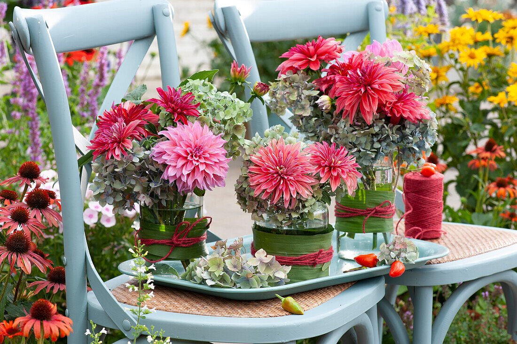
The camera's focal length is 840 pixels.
Q: How far is the turquoise metal tray at 296,286 from the bouquet of dahlias at 168,159?
A: 26cm
Q: How far is the point at 387,91 from the woven rattan chair seat at 225,304?
A: 39cm
Q: How far is the pink dahlia flower at 192,158 from the red flower in background at 310,55?
A: 31cm
Q: How far is the point at 390,121 from the point at 384,79?
A: 10cm
Q: what depth is the pink dahlia flower at 192,158 at
A: 113cm
